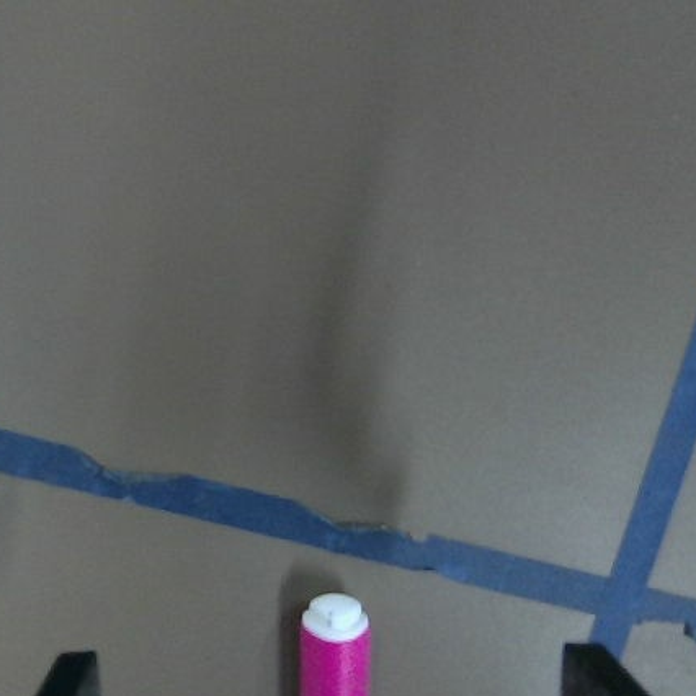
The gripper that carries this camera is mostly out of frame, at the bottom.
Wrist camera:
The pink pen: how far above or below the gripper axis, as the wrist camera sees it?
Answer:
Just 0.003 m up.
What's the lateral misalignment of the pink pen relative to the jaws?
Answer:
0.002 m right, approximately.
